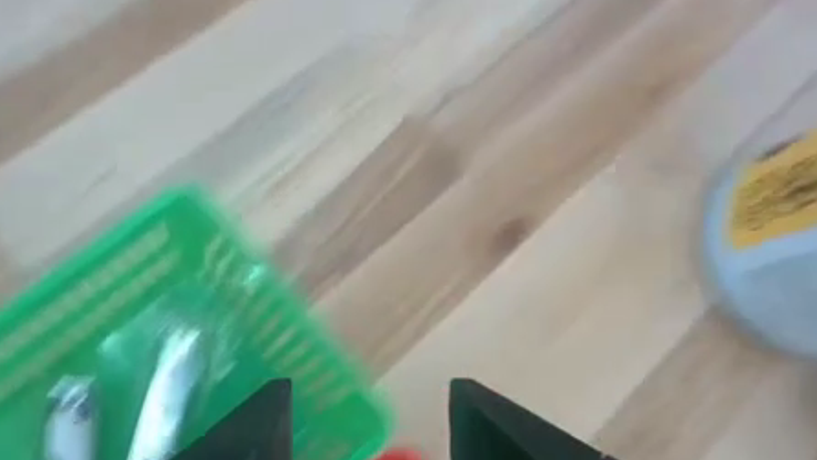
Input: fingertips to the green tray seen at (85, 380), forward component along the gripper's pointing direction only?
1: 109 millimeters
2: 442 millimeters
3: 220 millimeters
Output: 1
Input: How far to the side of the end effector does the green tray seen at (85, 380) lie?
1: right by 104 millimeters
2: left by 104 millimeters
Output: 2
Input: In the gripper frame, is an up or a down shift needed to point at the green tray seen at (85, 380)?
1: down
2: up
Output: 1
